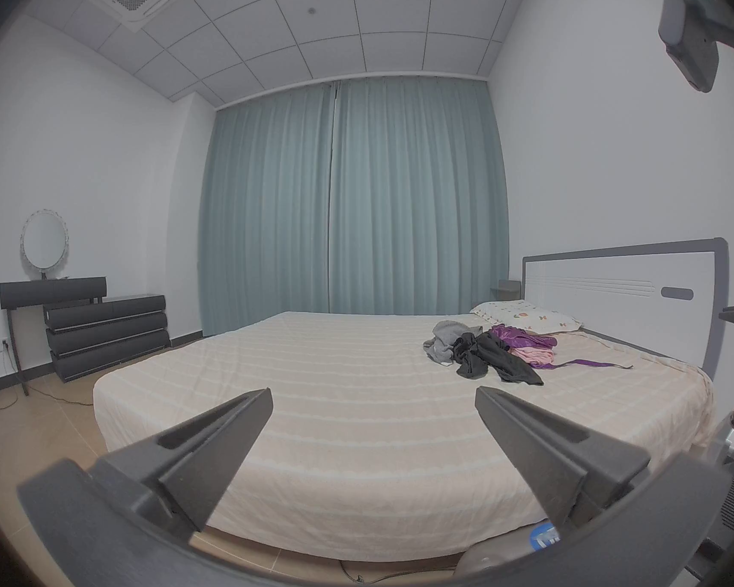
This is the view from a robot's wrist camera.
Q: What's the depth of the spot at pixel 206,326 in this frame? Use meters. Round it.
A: 2.3 m
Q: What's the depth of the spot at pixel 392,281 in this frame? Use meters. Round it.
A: 2.0 m
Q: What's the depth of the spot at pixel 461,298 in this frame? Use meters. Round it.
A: 1.9 m
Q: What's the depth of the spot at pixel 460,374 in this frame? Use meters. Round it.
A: 0.6 m
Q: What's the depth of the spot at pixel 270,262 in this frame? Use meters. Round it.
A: 2.1 m
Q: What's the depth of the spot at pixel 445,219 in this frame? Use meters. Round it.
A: 1.9 m
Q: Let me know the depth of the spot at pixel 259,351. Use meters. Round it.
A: 0.9 m
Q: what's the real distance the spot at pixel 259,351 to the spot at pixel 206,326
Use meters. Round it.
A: 2.0 m
